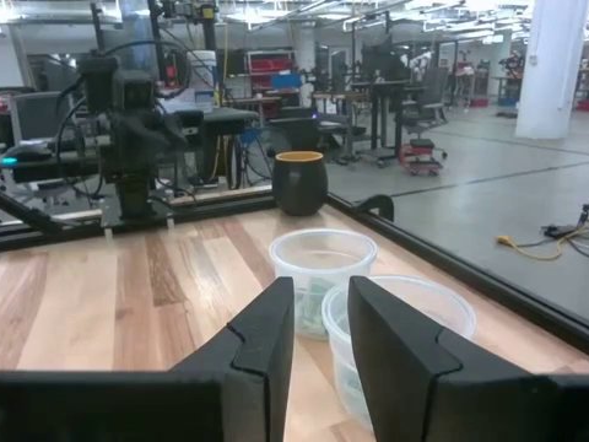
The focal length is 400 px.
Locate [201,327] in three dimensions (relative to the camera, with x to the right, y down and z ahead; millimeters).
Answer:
(-101, 115, 434)

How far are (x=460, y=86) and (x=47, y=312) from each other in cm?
524.8

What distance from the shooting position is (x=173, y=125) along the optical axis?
1.810 feet

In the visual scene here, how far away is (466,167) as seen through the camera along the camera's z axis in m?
4.125

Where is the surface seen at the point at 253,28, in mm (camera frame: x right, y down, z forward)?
(-420, -1949, 4081)

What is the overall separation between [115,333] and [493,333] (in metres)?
0.394

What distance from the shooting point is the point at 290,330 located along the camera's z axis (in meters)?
0.086

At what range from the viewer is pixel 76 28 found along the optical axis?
381.5 centimetres

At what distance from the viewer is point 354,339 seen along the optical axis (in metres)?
0.099

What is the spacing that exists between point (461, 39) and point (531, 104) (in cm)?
111.5

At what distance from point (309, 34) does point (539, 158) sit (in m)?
2.714

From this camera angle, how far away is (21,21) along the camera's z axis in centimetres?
364.3

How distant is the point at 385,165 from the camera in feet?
14.508

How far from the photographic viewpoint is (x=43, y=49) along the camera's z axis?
3.782 metres

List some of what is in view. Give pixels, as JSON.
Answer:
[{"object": "tubs", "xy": [322, 270]}]

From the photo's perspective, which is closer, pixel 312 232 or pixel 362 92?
pixel 312 232

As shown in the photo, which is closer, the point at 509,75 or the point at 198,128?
the point at 198,128

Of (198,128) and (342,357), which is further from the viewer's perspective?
(198,128)
